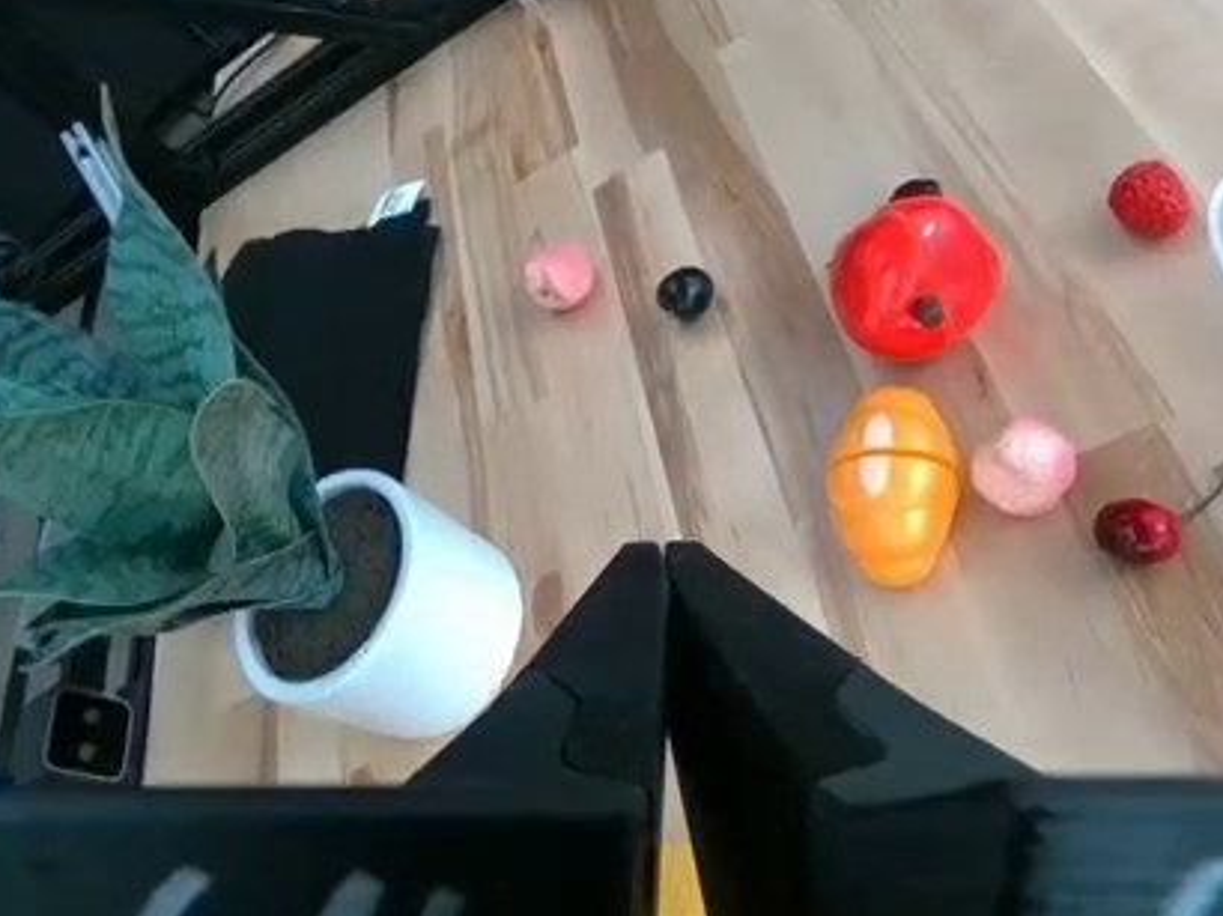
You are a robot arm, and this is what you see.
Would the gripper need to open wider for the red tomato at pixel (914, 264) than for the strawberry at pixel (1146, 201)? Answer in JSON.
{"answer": "yes"}
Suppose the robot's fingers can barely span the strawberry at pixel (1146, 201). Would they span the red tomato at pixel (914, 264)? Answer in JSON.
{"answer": "no"}
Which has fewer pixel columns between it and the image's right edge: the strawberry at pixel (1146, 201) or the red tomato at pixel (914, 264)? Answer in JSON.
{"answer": "the strawberry"}
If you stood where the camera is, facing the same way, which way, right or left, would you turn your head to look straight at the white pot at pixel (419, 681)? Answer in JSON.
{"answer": "left"}
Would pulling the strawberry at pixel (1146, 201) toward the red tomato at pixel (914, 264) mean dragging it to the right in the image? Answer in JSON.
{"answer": "no"}
